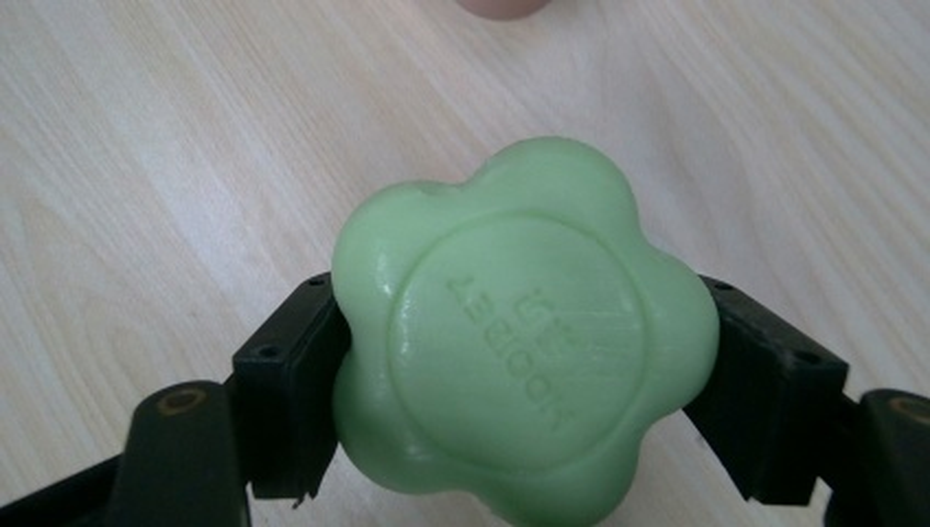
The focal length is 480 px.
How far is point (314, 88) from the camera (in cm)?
15.3
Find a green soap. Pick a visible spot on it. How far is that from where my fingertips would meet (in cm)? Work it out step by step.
Where the fingertips would meet: at (501, 291), depth ~ 11.2 cm
Green soap: at (534, 326), depth ~ 7.0 cm
Ahead = object depth - fingertip depth = 7.0 - 11.2 = -4.2 cm
Right of the fingertips ~ 0.1 cm
Down from the fingertips ~ 0.3 cm
Distance = sqrt(ahead**2 + right**2 + down**2) = sqrt((-4.2)**2 + 0.1**2 + 0.3**2) = 4.2 cm
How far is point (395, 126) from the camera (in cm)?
15.2
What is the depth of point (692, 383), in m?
0.07
